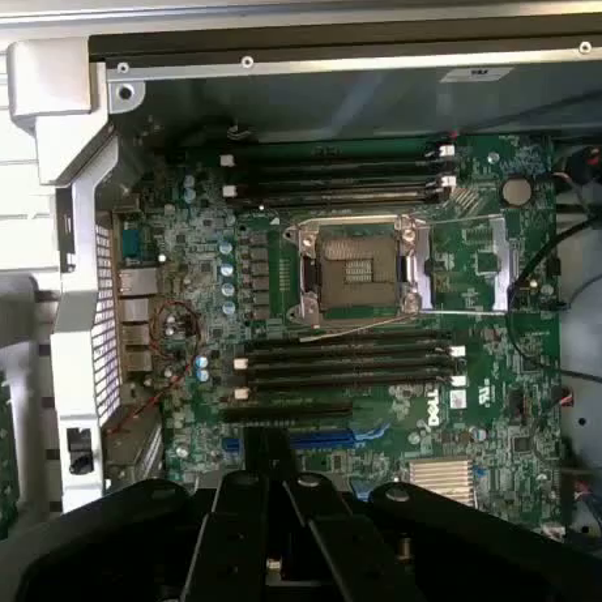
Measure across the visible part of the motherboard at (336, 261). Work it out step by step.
Actual size ≈ 23.6 cm
Endpoints: (335, 143), (338, 477)
Size in the image = √((338 - 335)² + (477 - 143)²) = 334 px
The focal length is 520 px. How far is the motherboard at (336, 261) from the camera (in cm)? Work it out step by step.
Distance = focal length × actual size / size in the image = 520 × 23.6 / 334 = 36.7 cm
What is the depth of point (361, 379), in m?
0.36
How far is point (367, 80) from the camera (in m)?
0.25
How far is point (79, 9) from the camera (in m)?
0.36
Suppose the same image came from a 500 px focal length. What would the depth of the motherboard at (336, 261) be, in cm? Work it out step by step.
Distance = focal length × actual size / size in the image = 500 × 23.6 / 334 = 35.3 cm
